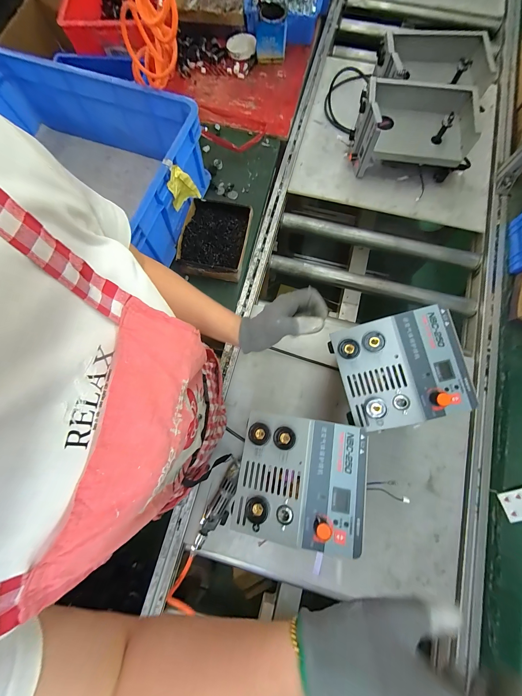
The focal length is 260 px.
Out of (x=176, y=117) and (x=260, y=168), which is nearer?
(x=176, y=117)

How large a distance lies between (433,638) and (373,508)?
1.410 ft

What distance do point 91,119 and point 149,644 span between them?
44.37 inches

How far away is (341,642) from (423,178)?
1.043m

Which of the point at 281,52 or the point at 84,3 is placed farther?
the point at 84,3

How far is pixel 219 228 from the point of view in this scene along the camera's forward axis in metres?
0.709

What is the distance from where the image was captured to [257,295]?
2.403ft

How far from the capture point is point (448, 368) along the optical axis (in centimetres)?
37.1

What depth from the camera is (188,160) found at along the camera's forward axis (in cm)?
67.5

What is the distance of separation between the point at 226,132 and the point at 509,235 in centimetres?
90.0

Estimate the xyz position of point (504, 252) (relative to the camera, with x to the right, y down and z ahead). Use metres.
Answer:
(0.690, -0.271, 0.744)

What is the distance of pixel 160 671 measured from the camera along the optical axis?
8.97 inches

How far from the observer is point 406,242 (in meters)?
0.769

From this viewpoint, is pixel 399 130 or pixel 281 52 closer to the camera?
pixel 399 130

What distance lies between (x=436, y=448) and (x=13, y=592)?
0.751m

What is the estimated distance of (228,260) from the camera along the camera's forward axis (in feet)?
2.231

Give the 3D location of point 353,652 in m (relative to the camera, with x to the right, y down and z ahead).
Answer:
(0.071, 0.232, 0.200)

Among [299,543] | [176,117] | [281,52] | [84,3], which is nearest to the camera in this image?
[299,543]

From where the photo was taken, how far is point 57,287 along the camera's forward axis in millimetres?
188

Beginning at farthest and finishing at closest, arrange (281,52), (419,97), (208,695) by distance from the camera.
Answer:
(281,52), (419,97), (208,695)

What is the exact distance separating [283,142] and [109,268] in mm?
879

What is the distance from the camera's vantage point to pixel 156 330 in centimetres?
25.6

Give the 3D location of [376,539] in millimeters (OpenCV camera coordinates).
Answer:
(245, 406, 556)
